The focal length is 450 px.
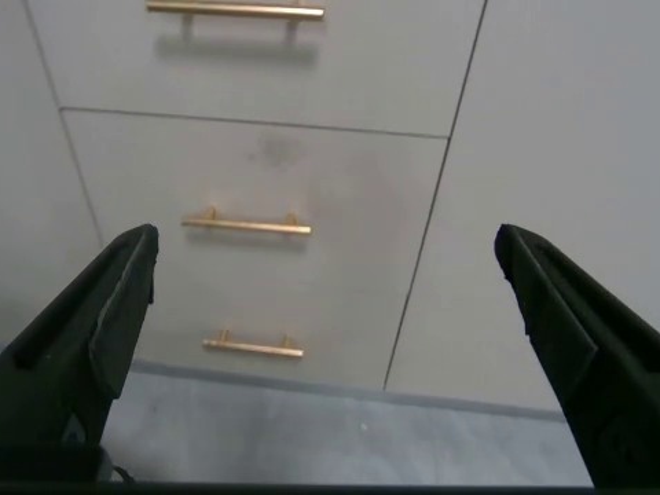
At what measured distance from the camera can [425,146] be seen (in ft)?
1.522

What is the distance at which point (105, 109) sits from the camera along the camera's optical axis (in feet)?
1.450

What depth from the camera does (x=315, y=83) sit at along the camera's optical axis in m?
0.423

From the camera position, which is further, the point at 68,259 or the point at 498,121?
the point at 68,259

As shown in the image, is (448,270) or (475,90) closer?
(475,90)

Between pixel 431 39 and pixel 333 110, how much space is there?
107mm

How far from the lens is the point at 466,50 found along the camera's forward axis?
400mm

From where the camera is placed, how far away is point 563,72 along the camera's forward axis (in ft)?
1.348

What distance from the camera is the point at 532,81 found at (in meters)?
0.417

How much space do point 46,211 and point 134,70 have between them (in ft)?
0.796

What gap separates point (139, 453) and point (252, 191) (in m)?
0.521

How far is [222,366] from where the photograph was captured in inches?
29.18

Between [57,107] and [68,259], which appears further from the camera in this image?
[68,259]

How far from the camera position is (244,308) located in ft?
2.106

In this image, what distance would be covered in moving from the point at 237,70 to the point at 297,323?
0.371m

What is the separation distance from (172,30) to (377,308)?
16.58 inches

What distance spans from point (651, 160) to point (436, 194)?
20.7 centimetres

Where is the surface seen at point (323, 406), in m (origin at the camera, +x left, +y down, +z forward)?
(0.013, 0.289, 0.817)

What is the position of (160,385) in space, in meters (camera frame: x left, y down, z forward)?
(0.322, 0.262, 0.825)

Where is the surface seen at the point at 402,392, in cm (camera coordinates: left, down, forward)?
(-11.9, 24.4, 76.4)

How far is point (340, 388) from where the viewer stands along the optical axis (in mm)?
828
